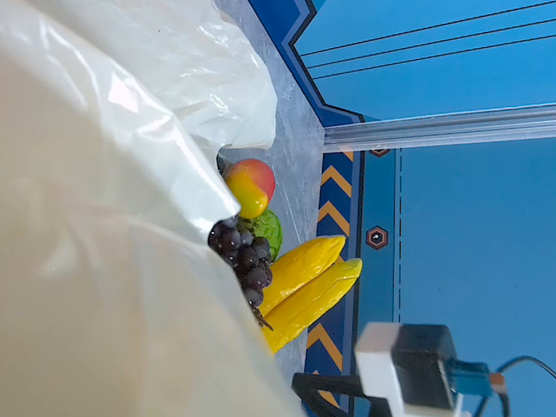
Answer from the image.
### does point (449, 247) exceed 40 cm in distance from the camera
yes

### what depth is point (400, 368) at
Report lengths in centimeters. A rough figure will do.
24 cm

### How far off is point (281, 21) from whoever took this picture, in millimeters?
700 mm

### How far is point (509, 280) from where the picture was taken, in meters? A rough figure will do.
0.82 m

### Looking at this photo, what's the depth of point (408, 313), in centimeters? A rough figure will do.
86 cm

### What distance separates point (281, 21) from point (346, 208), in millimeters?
422 mm

